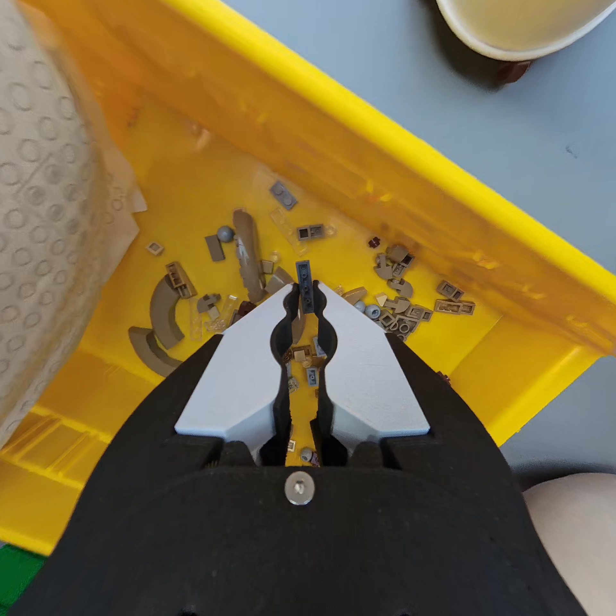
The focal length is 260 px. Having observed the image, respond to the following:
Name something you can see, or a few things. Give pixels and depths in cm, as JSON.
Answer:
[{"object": "yellow bin", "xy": [350, 110], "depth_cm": 5.8}, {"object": "cream bowl", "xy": [520, 23], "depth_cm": 10.5}, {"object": "paper bag", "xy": [36, 216], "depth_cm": 8.2}, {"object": "narrow dark blue-grey plate", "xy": [304, 278], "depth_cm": 14.3}]

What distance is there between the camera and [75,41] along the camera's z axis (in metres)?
0.100

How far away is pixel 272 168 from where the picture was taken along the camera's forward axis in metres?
0.148

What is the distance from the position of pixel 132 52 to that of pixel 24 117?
0.046 meters

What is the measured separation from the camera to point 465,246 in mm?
93

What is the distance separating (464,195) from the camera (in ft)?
0.210

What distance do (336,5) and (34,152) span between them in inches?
5.89

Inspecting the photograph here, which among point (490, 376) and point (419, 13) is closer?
point (419, 13)

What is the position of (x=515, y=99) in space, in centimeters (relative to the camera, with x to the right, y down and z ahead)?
(11.1, -11.2, 13.9)

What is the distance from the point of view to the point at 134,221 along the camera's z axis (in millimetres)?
154

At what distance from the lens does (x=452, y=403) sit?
0.071 metres

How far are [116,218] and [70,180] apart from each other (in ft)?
0.191

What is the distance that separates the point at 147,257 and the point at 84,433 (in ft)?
0.375

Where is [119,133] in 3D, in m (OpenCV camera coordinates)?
(-0.104, -0.097, 0.143)

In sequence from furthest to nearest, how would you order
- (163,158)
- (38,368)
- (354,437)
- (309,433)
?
(309,433) > (163,158) > (38,368) > (354,437)

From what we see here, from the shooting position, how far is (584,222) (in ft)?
0.520

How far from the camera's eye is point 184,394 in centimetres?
7.3

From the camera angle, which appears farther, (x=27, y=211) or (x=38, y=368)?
(x=38, y=368)
